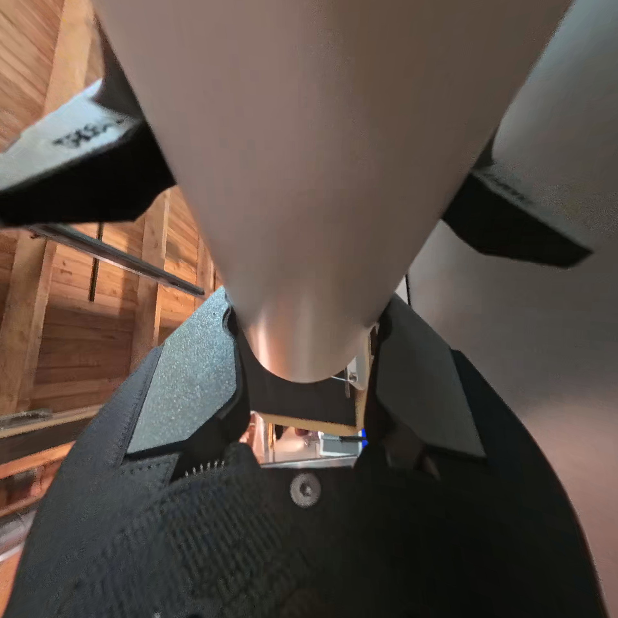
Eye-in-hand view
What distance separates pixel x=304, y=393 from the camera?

40.2 centimeters.

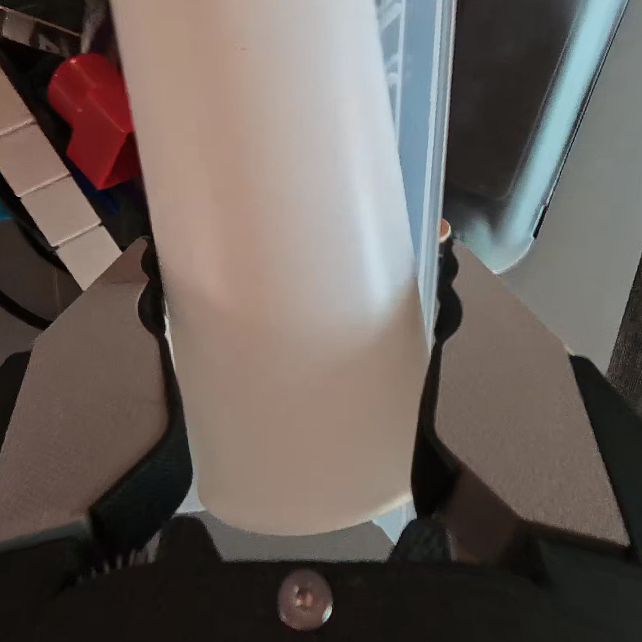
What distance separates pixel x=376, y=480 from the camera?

11.5 centimeters.

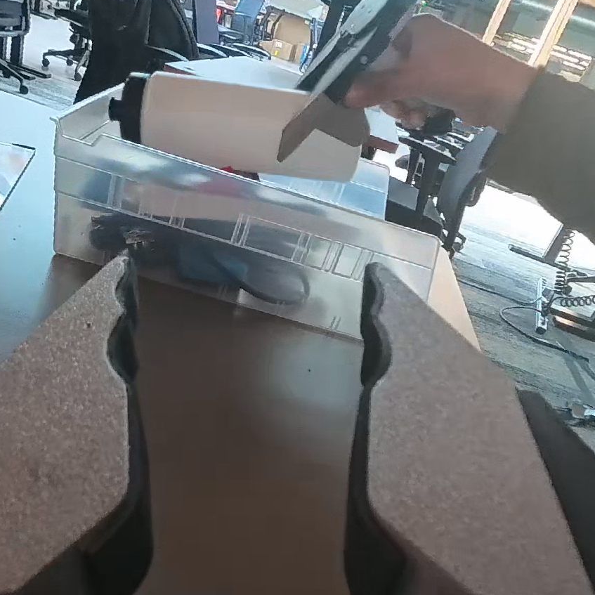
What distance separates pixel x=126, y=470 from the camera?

7.5 centimeters.

